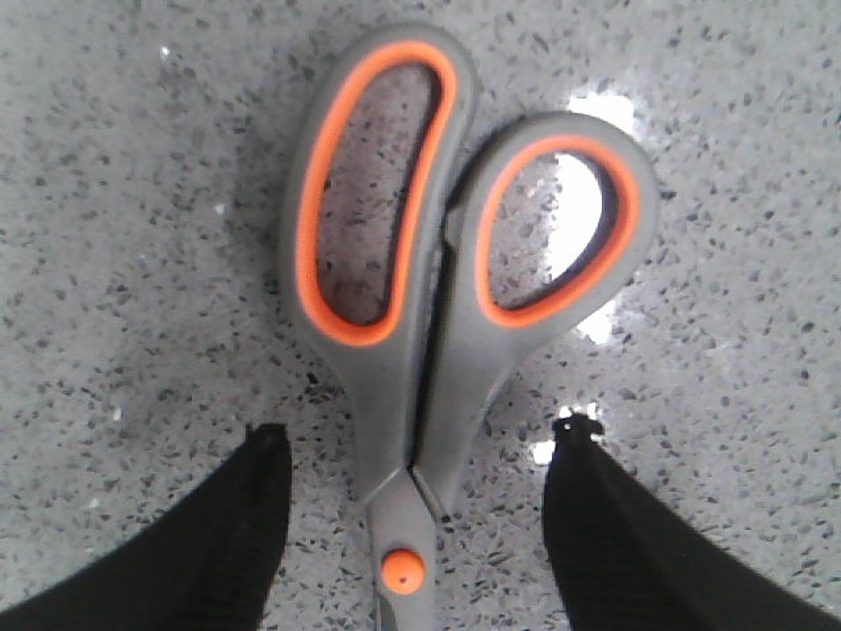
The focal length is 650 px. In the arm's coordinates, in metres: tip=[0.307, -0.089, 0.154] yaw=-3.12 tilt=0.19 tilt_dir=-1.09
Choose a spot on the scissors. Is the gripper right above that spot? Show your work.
Scissors: pixel (422, 384)
Spot straight below the gripper: (428, 412)
Gap right in the image: about -0.001 m
Gap up in the image: about 0.006 m
Image right, in the arm's axes = (cos(yaw), sin(yaw)) = (cos(-3.12), sin(-3.12)) = (-1.000, -0.022)
Image up, in the arm's axes = (-sin(yaw), cos(yaw)) = (0.022, -1.000)
Move = gap right * image right + gap up * image up = -0.001 * (-1.000, -0.022) + 0.006 * (0.022, -1.000) = (0.001, -0.006) m
Goal = tip + move = (0.307, -0.089) + (0.001, -0.006) = (0.308, -0.095) m
Distance to move = sqrt(0.001^2 + (-0.006)^2) = 0.006 m
Lined up (within 0.02 m)? 0.006 < 0.02, so yes
